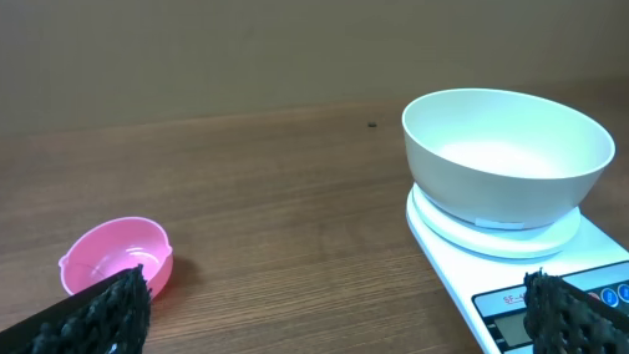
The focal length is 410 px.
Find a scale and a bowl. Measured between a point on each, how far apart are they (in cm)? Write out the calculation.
Scale: at (482, 257), depth ~ 31.2 cm
Bowl: at (510, 155), depth ~ 40.7 cm
Difference in the image plane ~ 9.8 cm
Depth difference = 40.7 - 31.2 = 9.5 cm
Distance = sqrt(difference in the image plane**2 + depth difference**2) = sqrt(9.8**2 + 9.5**2) = 13.6 cm
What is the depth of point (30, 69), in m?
0.518
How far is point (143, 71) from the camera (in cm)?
55.4
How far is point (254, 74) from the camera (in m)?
0.592
